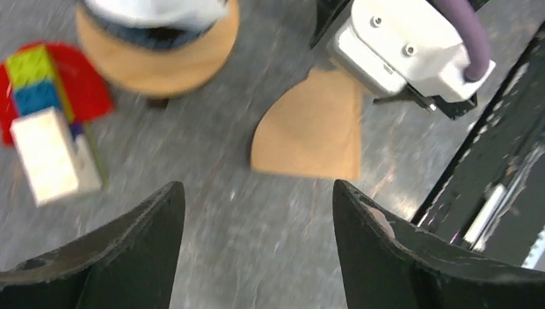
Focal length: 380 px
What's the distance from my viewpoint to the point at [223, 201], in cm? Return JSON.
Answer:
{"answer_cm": 36.8}
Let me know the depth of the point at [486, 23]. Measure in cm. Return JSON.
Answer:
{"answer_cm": 42.4}
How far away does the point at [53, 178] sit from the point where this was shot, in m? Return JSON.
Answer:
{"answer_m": 0.275}
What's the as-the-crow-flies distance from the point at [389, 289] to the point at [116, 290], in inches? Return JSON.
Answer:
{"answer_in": 2.3}
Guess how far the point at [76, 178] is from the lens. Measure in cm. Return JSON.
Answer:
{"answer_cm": 27.9}
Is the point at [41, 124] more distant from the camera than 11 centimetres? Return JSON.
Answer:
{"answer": true}
